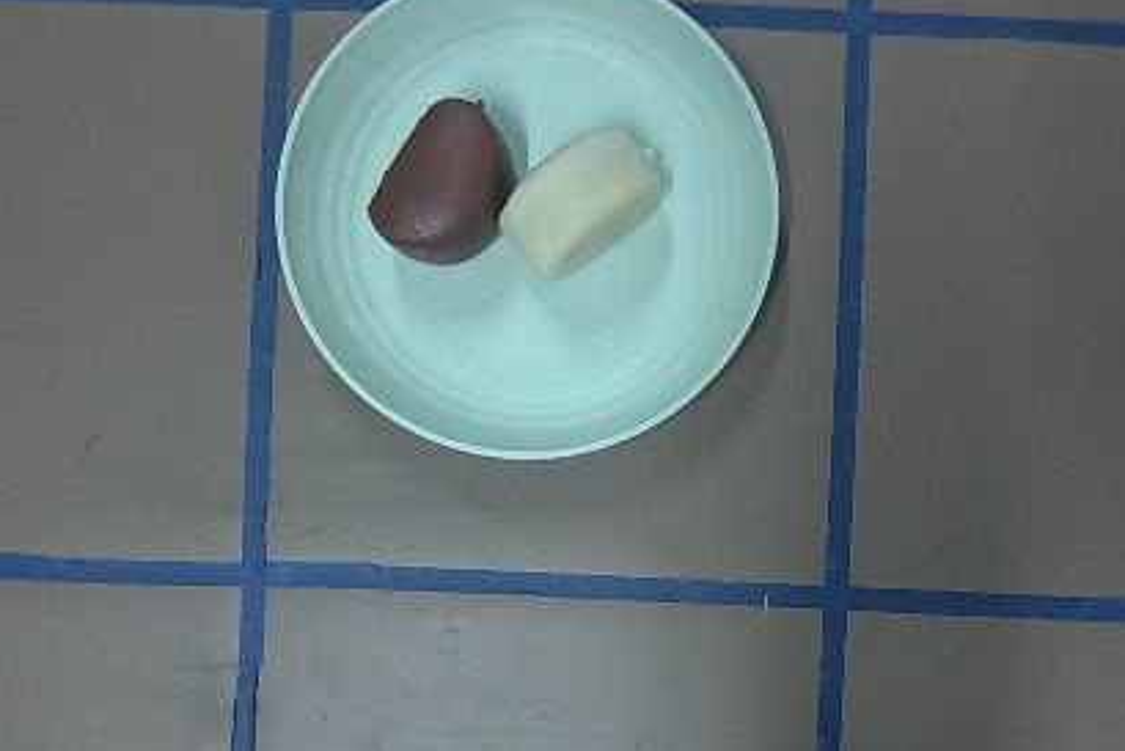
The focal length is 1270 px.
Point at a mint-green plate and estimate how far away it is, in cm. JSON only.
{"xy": [482, 356], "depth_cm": 52.6}
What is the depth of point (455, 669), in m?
0.53
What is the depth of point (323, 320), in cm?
50.9
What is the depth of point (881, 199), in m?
0.53
